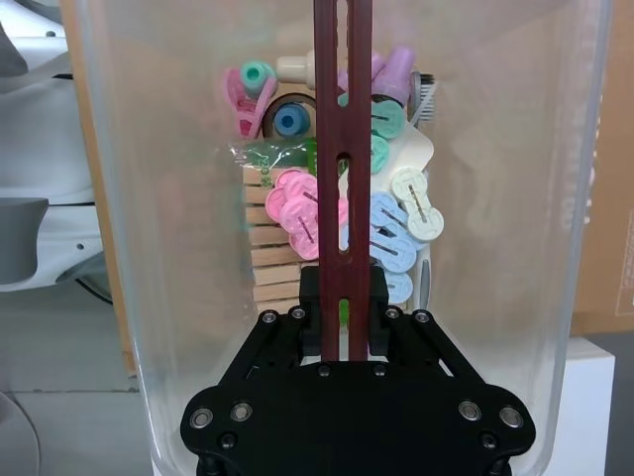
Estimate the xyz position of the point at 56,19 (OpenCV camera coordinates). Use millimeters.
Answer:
(-384, -327, 574)

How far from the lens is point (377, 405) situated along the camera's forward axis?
0.359 ft

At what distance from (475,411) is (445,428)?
1.2 centimetres

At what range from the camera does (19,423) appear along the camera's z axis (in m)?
0.98

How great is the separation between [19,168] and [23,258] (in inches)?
6.78

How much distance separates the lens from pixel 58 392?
97.0 centimetres

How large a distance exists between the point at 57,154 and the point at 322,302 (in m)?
0.49

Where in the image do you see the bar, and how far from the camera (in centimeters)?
(342,119), 13.9 centimeters

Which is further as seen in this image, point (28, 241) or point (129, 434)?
point (129, 434)

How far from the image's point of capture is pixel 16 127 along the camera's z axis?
1.567ft

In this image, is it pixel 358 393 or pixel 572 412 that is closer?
pixel 358 393

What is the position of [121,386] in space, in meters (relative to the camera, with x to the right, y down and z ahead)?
(-0.489, 0.372, 0.974)

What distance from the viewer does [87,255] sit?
646mm

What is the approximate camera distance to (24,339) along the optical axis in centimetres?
93.8

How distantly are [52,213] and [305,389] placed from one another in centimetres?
53.8

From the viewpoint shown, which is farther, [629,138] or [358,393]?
[629,138]

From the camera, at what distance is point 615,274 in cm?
43.5

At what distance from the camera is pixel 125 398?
981 millimetres
